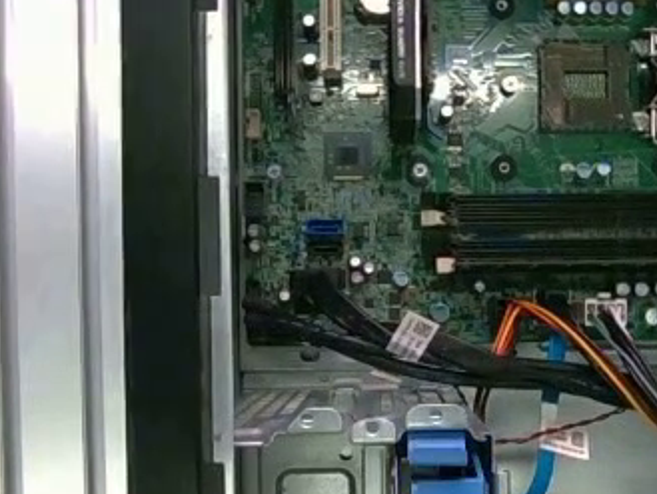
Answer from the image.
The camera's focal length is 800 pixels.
depth of the point at (256, 95) = 14.7 inches
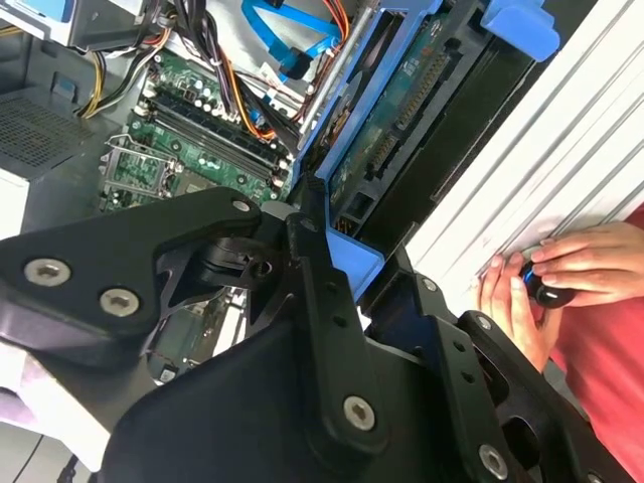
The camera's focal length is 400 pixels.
depth of the point at (526, 175) = 17.4 inches
